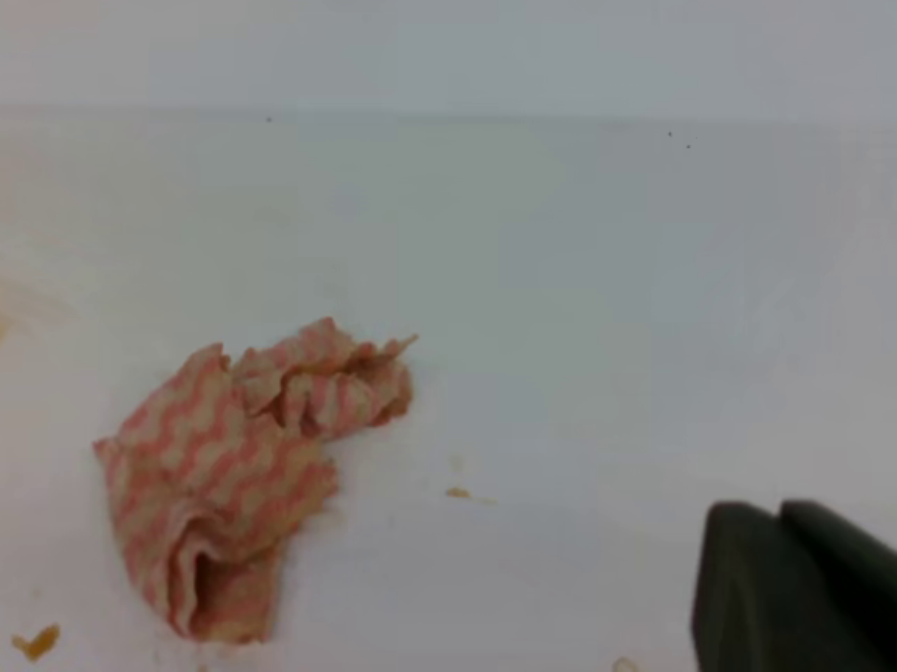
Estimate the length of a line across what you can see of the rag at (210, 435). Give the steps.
Physical size: about 8.0 cm
Opposite edges: (149, 397), (324, 505)
Size in pixels = sqrt((324 - 149)^2 + (505 - 397)^2) = 206 px
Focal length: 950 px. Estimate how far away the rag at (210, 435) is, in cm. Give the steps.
Depth = focal length * physical size / size in pixels = 950 * 8.0 / 206 = 36.9 cm
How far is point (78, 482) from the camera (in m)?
0.366
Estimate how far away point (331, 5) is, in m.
0.601
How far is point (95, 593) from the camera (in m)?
0.324
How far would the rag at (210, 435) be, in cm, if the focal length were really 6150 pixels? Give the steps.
Depth = focal length * physical size / size in pixels = 6150 * 8.0 / 206 = 238.8 cm
